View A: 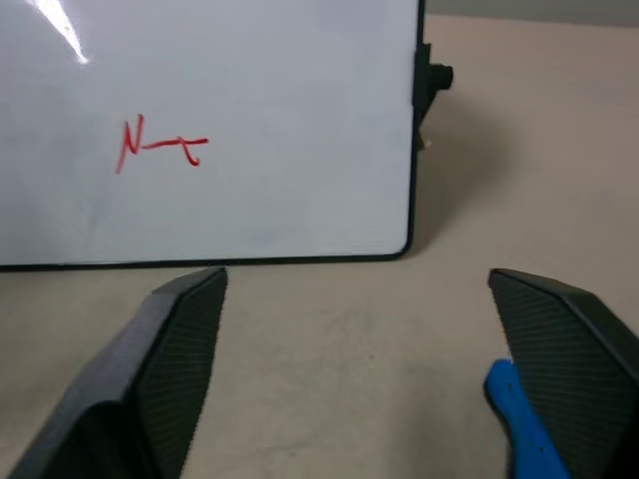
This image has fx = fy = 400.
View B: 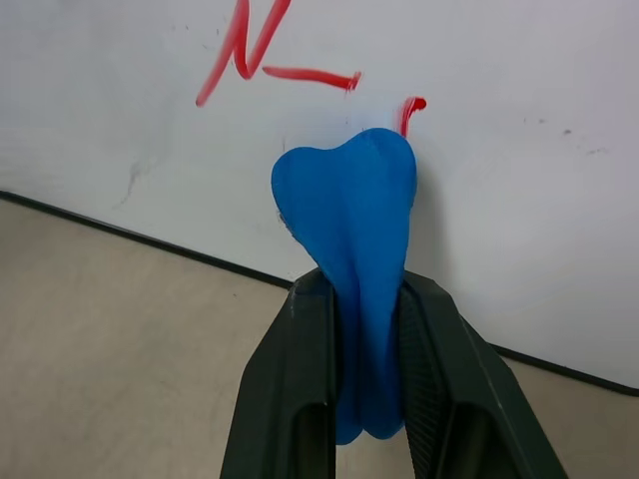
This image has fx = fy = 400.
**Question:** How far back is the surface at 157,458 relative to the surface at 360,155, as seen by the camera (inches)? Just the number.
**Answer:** 1.3

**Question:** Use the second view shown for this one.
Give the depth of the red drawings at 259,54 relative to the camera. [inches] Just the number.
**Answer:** 3.9

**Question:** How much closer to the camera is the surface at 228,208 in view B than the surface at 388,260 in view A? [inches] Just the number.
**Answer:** 4.7

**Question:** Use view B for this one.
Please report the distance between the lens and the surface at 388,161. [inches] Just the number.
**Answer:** 3.5

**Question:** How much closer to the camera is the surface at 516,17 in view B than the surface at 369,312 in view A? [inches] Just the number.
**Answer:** 5.5

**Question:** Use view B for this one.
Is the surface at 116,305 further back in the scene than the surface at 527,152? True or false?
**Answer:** True.

